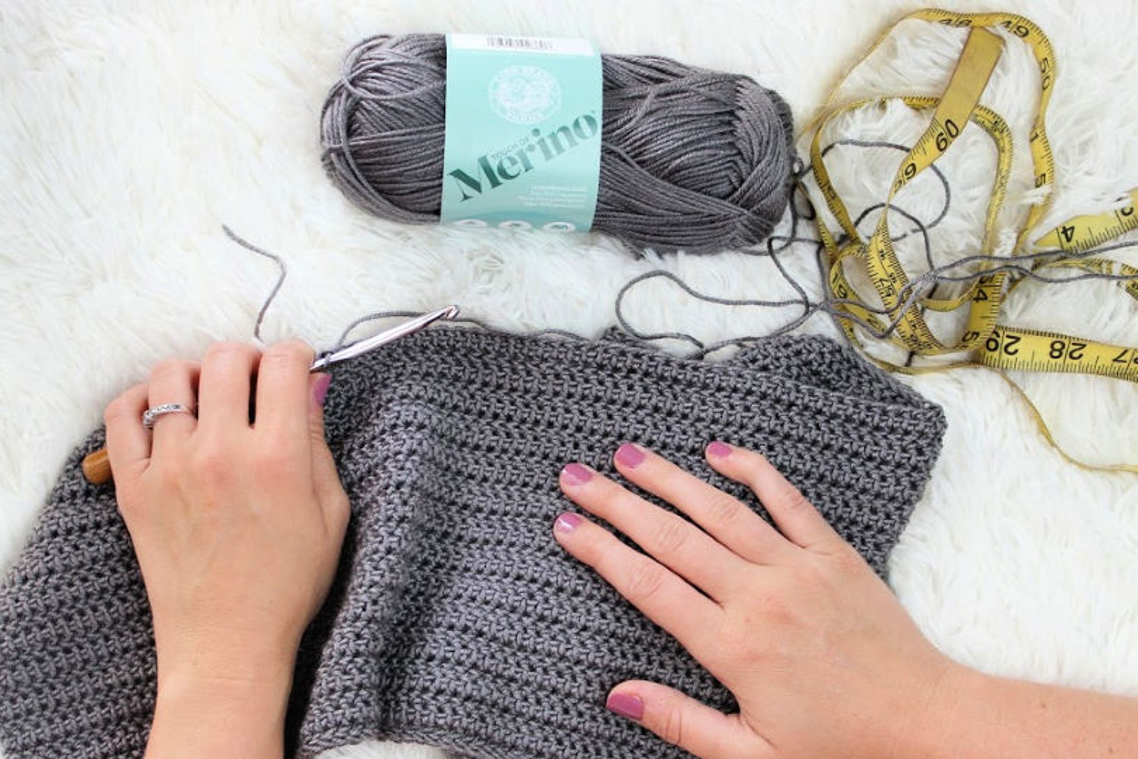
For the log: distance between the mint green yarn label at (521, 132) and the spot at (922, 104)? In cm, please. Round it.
approx. 18cm
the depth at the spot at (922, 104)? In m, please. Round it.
approx. 0.70m
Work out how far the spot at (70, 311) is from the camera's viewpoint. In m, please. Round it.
approx. 0.68m
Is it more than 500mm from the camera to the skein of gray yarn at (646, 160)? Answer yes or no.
yes
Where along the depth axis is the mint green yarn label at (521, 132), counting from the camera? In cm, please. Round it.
approx. 66cm
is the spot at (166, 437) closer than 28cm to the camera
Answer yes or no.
no
